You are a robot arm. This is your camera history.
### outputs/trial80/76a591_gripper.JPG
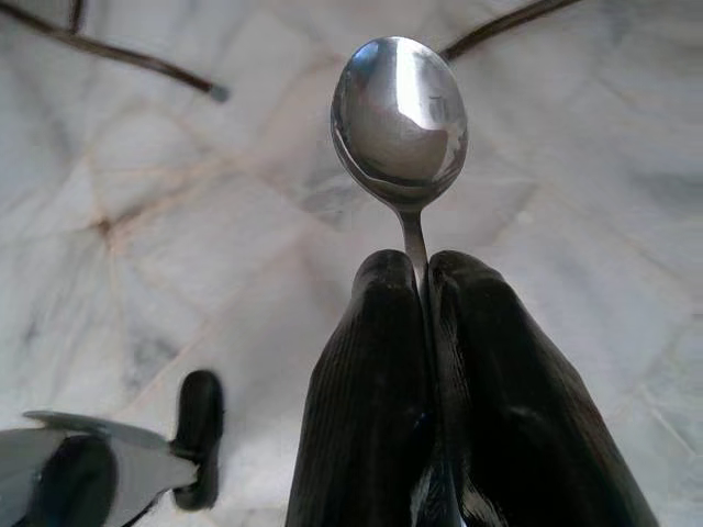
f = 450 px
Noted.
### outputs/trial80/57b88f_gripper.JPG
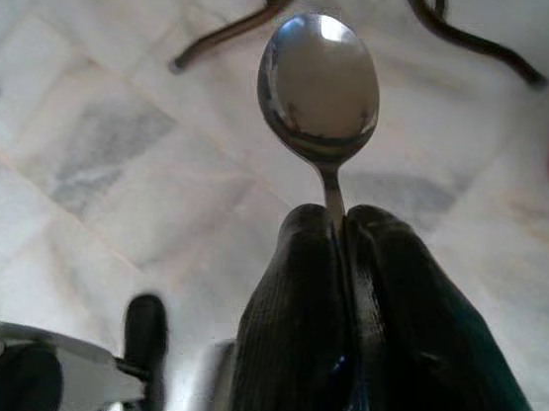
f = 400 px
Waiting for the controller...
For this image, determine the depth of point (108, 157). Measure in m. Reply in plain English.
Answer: That's 0.724 m.
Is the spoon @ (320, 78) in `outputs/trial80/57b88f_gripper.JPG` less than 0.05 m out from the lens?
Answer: No
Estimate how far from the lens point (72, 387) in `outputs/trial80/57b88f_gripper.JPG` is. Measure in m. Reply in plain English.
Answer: Roughly 0.396 m from the viewpoint.
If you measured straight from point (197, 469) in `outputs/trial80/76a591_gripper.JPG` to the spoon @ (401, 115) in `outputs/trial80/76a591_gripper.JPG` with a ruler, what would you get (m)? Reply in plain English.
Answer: Looks like 0.554 m.
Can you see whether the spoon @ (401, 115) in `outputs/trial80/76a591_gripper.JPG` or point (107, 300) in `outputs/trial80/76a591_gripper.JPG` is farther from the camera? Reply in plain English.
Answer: It's point (107, 300) in `outputs/trial80/76a591_gripper.JPG`.
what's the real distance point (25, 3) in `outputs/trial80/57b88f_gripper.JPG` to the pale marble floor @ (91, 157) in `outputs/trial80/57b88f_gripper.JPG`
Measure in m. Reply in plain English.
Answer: About 0.427 m, straight-line.
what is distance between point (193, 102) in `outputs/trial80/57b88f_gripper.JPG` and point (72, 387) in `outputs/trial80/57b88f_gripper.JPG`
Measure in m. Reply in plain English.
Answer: It comes to 0.499 m.
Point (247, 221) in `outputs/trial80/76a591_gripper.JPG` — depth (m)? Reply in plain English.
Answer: 0.740 m.
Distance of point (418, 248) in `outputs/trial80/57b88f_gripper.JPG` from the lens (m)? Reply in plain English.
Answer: Maybe 0.072 m.
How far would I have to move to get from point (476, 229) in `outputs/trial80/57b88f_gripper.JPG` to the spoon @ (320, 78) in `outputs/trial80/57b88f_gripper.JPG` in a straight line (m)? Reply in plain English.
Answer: Looks like 0.604 m.
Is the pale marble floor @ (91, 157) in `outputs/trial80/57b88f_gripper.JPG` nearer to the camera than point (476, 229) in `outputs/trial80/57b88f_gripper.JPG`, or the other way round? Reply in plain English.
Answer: That's point (476, 229) in `outputs/trial80/57b88f_gripper.JPG`.
